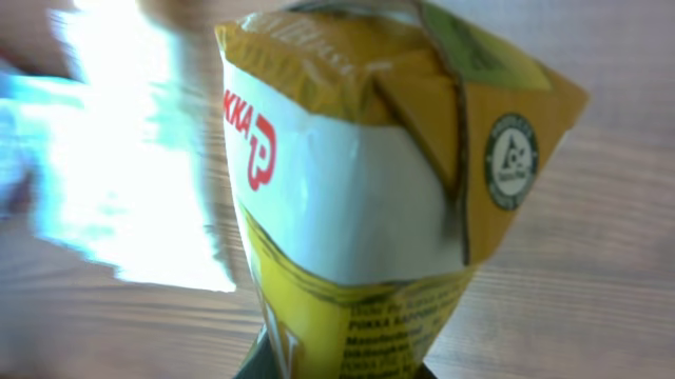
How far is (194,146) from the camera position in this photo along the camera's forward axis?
212 millimetres

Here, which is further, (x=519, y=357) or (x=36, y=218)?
(x=36, y=218)

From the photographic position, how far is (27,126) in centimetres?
23.1

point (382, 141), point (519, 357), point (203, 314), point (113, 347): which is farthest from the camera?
point (113, 347)

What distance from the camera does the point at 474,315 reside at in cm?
22.7

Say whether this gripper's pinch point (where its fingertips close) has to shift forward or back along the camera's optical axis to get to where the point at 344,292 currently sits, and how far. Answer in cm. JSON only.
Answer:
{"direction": "back", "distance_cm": 4.3}

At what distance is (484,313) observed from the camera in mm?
225

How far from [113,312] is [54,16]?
0.252 m

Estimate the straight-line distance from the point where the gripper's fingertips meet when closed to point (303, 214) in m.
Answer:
0.051

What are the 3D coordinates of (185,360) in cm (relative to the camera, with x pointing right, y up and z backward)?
(-14.1, -16.4, -32.0)

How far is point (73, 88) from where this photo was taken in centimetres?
22.0

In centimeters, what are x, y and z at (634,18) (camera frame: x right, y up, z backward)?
(13.5, 7.6, -15.2)

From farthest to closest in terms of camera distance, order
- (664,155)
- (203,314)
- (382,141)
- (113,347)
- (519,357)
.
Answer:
(113,347) > (203,314) > (519,357) > (664,155) > (382,141)

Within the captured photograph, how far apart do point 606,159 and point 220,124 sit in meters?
0.221

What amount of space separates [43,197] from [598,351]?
0.421 metres

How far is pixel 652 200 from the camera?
177 millimetres

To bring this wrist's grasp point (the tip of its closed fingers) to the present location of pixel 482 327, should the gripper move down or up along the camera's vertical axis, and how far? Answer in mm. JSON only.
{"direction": "down", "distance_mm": 60}

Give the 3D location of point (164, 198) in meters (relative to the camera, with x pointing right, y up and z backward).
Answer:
(-0.107, -0.007, -0.214)

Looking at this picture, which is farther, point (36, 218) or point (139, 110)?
point (36, 218)

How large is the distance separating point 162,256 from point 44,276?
188 millimetres

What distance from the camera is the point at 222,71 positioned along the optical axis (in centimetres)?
20.8

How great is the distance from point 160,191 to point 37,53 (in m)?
0.138

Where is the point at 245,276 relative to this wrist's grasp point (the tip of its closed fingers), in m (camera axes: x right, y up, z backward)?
(-0.068, -0.033, -0.168)

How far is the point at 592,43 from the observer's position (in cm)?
15.9

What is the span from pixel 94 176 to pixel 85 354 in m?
0.250

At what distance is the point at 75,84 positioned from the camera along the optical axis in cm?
22.2

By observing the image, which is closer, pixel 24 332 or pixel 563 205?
pixel 563 205
